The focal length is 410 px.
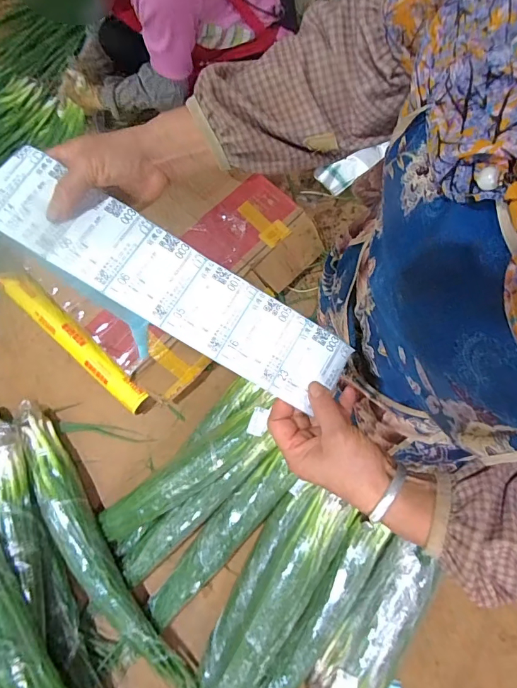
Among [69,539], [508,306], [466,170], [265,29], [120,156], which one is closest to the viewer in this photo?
[508,306]

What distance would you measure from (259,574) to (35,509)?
1.945 feet

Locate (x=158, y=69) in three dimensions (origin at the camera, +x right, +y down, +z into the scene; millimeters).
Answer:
(-241, -677, 968)

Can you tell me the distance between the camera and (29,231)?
0.34m

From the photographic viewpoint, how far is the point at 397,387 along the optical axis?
1.430 feet

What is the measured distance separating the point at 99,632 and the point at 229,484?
17.95 inches

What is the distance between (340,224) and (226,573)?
1063 mm

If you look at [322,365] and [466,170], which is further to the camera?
[322,365]

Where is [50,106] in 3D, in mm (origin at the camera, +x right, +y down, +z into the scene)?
(-666, -780, 1331)

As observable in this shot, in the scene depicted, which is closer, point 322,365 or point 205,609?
point 322,365

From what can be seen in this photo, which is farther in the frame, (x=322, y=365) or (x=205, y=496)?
(x=205, y=496)

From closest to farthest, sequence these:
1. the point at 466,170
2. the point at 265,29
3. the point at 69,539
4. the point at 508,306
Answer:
the point at 508,306
the point at 466,170
the point at 265,29
the point at 69,539

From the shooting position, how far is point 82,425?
127.6 centimetres

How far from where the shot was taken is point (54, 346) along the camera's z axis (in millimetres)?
1337

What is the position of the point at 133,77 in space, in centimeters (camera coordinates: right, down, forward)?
(-31.6, -69.1, 102.6)

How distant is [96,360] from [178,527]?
1.661ft

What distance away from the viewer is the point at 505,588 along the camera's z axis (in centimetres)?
29.2

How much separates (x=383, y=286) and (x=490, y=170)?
0.10 meters

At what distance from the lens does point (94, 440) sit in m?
1.27

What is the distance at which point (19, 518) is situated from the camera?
1134mm

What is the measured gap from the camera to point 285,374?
0.36 m

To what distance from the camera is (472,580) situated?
27.5cm

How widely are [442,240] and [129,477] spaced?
3.904 feet
